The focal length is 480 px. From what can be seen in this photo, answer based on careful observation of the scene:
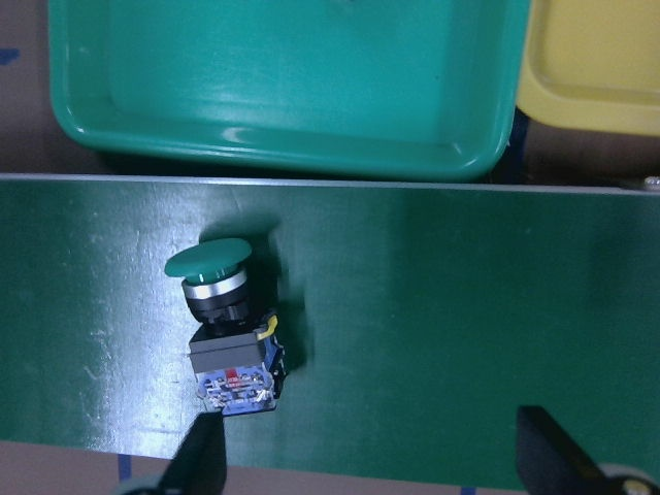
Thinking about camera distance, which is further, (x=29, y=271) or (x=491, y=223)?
(x=29, y=271)

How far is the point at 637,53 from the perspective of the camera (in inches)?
9.84

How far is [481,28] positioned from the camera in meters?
0.24

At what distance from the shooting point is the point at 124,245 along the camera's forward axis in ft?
0.77

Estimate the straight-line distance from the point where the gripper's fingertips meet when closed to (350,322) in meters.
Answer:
0.07

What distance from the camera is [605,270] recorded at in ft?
0.69

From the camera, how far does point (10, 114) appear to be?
11.84 inches

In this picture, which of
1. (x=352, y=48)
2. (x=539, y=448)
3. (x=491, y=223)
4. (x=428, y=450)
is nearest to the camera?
(x=539, y=448)

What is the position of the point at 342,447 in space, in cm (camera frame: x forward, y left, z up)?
(24.2, -0.5, -10.1)

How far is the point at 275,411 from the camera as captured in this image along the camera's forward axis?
24.3 centimetres

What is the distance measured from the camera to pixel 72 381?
25.2 cm

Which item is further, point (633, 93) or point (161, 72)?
point (161, 72)

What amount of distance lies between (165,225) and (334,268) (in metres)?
0.08

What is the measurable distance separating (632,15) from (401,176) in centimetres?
14.5

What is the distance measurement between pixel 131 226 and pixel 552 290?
0.20 meters

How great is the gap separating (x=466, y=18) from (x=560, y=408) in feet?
0.66

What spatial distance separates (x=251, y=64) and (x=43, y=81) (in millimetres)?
133

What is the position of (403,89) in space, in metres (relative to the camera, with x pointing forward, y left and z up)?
(0.264, -0.039, 0.087)

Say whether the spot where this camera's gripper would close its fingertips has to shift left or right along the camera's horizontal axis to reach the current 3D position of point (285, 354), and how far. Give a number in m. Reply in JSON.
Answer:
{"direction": "left", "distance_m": 0.035}

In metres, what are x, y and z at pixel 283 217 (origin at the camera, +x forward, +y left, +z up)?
(0.224, 0.023, 0.014)

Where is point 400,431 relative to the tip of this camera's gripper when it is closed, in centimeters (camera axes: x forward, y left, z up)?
(7.6, -2.2, -3.3)

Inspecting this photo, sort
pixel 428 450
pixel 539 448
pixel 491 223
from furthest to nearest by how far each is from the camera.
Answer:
pixel 428 450, pixel 491 223, pixel 539 448

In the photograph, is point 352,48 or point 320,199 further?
point 352,48

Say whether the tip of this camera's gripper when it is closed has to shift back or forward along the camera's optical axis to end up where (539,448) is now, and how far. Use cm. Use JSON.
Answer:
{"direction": "back", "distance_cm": 3.2}

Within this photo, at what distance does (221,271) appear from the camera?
0.668 feet

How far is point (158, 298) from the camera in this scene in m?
0.24

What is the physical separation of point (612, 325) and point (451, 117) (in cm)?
13.1
